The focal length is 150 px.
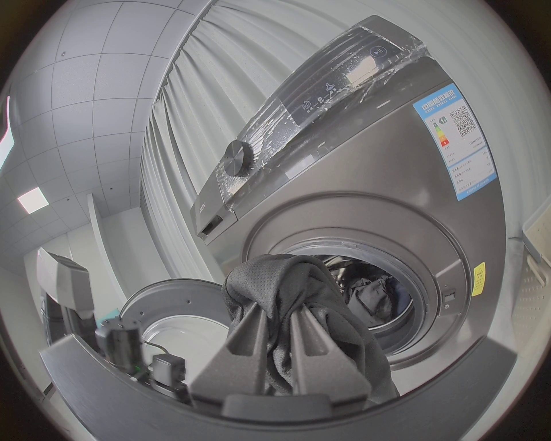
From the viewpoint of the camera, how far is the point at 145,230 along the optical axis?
3148mm

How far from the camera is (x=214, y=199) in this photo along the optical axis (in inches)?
11.94

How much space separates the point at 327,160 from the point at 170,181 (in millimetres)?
1556

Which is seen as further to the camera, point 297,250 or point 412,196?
point 297,250

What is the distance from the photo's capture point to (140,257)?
2839 mm

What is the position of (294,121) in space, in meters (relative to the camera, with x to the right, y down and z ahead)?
(0.022, -0.120, 0.160)

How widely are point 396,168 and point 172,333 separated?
0.488 metres

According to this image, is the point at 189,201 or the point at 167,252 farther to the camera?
the point at 167,252

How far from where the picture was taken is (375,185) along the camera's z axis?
5.64 inches

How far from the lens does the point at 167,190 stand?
1300 mm

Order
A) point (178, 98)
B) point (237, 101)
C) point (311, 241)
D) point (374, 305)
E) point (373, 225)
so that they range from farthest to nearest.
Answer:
point (178, 98) > point (237, 101) > point (374, 305) > point (311, 241) > point (373, 225)

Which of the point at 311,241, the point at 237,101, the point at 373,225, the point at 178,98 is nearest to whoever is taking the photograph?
the point at 373,225

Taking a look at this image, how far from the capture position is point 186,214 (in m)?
1.221

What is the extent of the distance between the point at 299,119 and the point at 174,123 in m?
1.703

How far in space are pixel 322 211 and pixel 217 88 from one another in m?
1.258

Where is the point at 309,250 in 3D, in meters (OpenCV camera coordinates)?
(0.051, 0.046, 0.222)

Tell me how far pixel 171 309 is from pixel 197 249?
103.7cm

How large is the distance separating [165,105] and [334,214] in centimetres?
217.2

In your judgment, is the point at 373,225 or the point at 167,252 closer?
the point at 373,225

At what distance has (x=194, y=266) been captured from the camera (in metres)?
1.382

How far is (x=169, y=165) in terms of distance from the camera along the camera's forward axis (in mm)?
1275

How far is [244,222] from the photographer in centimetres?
27.8

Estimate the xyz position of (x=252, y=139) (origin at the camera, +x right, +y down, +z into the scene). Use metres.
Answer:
(-0.035, -0.122, 0.207)
